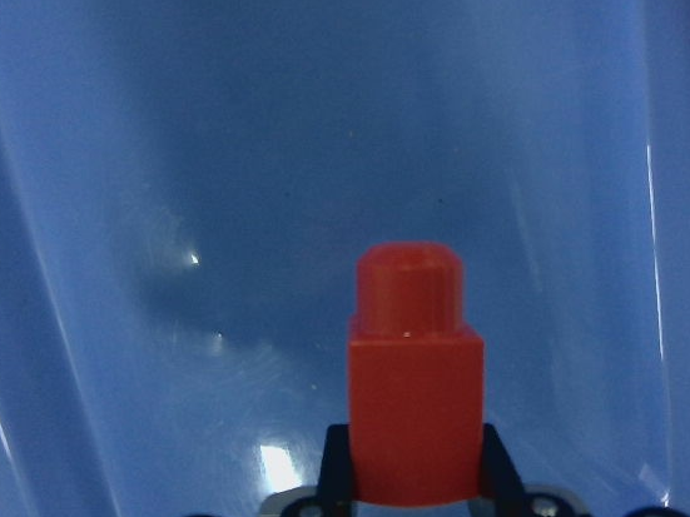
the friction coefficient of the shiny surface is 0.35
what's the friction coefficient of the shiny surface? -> 0.35
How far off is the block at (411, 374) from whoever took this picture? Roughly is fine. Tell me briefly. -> Roughly 14 cm.
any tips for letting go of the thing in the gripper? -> lower it until it rests on the surface below, then open the fingers slowly so it doesn't tip over.
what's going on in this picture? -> a red block with a rounded knob on one end is between dark gripper fingers, with a shiny blue tray-like surface behind it.
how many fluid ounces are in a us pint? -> 16 fluid ounces
